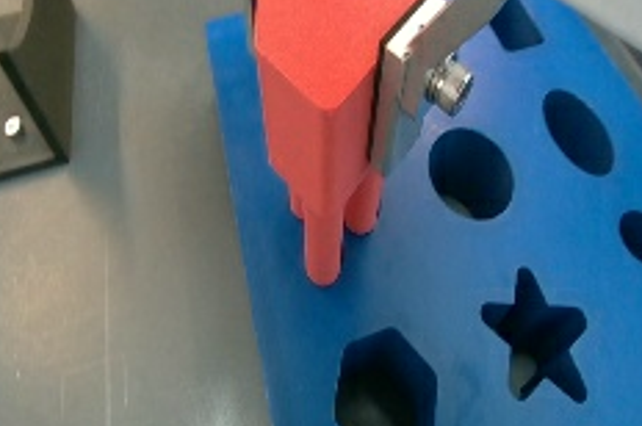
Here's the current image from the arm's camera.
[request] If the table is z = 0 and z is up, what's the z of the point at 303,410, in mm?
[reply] 50
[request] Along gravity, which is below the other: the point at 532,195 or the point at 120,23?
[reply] point at 120,23
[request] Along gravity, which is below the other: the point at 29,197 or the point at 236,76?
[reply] point at 29,197
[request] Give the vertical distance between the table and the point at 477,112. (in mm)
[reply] 50
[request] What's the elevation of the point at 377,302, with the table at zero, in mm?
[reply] 50
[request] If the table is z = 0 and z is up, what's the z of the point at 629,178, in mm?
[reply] 49
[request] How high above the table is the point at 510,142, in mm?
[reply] 50
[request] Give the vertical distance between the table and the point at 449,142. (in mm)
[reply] 42
